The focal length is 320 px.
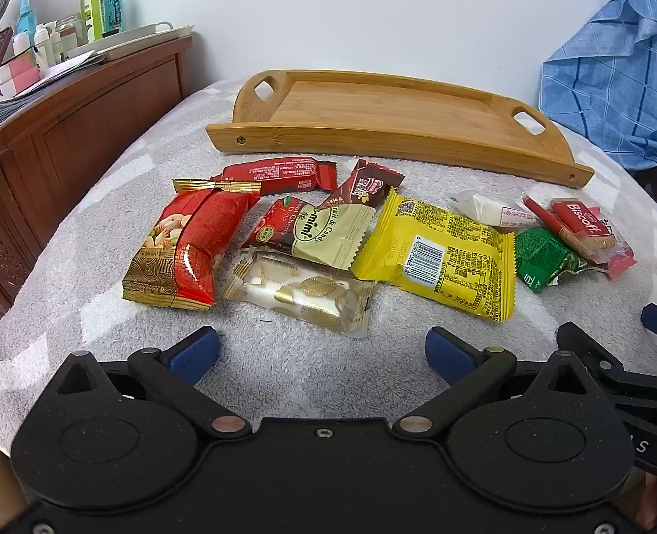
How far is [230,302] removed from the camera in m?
0.164

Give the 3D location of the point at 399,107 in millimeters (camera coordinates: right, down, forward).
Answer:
(88, -193, 347)

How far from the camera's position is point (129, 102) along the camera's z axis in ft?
1.176

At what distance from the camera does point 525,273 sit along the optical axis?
17.0 centimetres

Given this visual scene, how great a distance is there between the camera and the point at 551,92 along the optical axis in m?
0.535

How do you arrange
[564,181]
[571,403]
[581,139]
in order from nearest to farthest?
[571,403] → [564,181] → [581,139]

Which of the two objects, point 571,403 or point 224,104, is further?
point 224,104

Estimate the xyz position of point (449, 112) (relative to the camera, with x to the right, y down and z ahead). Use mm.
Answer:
(155, -195, 352)

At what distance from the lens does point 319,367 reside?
0.144 m

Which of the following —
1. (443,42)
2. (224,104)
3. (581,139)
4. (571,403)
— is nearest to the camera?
(571,403)

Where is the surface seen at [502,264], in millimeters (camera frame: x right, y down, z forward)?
(102, -1, 169)

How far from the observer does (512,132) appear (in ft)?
1.084

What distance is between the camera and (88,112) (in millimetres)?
275

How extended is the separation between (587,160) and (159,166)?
22.19 inches

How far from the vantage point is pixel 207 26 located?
51.5 cm

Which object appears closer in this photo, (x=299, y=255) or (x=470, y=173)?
(x=299, y=255)

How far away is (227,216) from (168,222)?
34mm

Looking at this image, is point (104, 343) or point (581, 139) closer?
point (104, 343)

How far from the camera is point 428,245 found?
0.173 m

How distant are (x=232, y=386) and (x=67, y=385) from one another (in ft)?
0.262

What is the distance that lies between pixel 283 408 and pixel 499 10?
81.1 cm

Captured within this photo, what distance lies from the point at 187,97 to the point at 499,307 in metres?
0.590

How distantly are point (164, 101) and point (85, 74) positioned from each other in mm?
216
